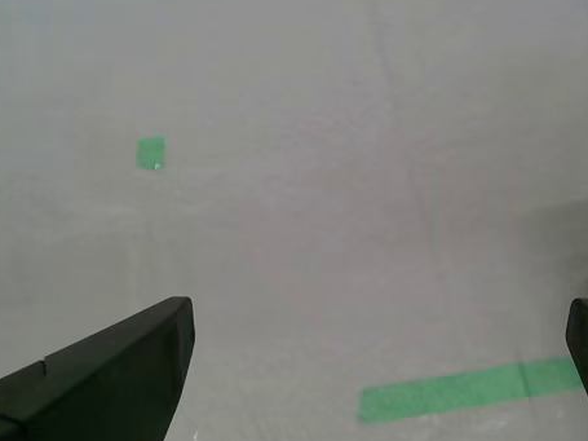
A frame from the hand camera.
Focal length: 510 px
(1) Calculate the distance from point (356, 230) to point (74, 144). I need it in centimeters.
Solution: approximately 23.1 cm
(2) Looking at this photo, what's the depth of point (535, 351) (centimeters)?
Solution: approximately 31.3 cm
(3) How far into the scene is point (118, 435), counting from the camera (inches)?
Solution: approximately 3.1 in
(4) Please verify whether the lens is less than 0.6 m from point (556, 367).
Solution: yes
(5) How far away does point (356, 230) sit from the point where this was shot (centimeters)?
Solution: approximately 35.9 cm
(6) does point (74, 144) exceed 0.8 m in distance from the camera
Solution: no
